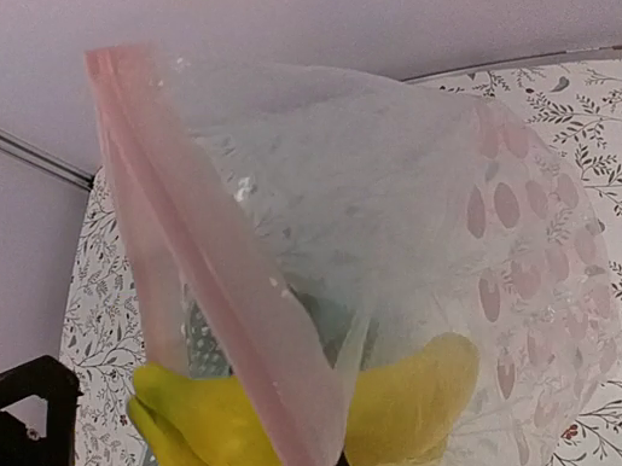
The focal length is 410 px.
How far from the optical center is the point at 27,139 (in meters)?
0.658

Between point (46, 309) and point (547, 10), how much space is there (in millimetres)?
939

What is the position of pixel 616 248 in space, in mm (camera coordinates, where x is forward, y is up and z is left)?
(306, -13, -279)

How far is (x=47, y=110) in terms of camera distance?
1.880 feet

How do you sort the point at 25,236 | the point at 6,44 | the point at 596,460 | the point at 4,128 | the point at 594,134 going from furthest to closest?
the point at 25,236 > the point at 4,128 > the point at 6,44 > the point at 594,134 > the point at 596,460

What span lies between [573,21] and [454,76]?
0.521ft

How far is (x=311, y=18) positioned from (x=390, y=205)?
0.243 meters

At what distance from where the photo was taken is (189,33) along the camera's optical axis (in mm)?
430

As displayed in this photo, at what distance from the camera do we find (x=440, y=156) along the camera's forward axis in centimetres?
29.8

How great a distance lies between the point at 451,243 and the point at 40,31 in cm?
53.1

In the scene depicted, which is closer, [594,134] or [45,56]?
[594,134]

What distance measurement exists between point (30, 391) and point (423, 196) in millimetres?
271

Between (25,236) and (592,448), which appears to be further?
(25,236)

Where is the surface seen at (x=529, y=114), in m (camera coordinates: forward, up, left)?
(0.384, 0.127, -0.232)

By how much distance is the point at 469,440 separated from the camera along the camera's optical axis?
273 millimetres

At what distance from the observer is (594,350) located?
27.4 centimetres

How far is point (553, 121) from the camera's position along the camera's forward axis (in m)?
0.368

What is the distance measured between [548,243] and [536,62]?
0.249 metres

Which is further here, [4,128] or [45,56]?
[4,128]

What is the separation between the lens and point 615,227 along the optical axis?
31.1 centimetres

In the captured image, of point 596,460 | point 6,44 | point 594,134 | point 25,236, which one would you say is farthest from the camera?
point 25,236

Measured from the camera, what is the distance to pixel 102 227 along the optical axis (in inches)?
27.31

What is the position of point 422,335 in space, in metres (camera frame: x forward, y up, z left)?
(0.282, -0.073, -0.080)
